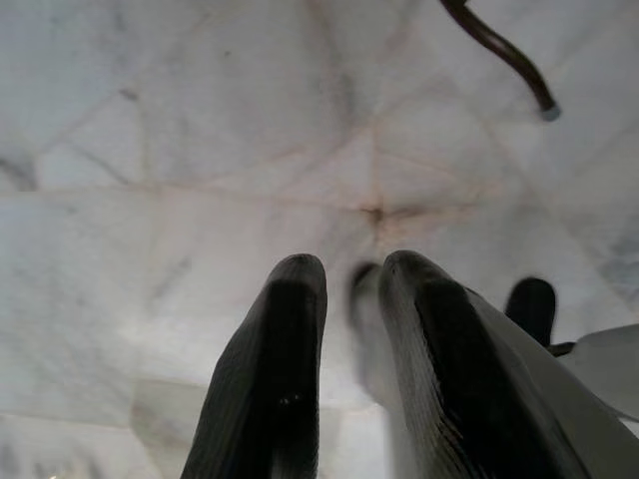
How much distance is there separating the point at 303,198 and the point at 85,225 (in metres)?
0.373

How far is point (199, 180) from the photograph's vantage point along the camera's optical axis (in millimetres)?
669

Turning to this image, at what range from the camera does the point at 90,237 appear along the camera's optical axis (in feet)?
2.246

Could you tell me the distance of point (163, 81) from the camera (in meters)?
0.681

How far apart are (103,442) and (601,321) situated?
831 mm

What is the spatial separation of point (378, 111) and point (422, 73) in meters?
0.093

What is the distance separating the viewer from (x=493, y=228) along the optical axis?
641 mm

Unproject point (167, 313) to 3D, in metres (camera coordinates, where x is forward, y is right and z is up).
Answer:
(0.674, -0.258, -0.123)

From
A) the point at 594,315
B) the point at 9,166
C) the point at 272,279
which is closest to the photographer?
the point at 272,279

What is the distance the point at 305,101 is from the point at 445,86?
0.746 feet

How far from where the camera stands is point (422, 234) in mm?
645

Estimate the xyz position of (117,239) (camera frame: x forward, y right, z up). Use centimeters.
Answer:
(68.0, -34.5, 0.2)

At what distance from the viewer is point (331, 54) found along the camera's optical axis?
66.1 cm

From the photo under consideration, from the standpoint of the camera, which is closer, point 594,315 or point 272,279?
point 272,279

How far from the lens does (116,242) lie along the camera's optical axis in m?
0.681

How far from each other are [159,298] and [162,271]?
4.5cm

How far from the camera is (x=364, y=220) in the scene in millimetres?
651

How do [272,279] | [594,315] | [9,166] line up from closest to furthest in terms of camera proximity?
[272,279] → [594,315] → [9,166]

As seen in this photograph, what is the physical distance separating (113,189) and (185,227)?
14.2cm

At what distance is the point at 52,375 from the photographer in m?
0.687

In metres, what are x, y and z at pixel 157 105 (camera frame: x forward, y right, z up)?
(0.679, -0.277, 0.226)

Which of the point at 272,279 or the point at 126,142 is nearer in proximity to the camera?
the point at 272,279

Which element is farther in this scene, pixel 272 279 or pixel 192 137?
pixel 192 137
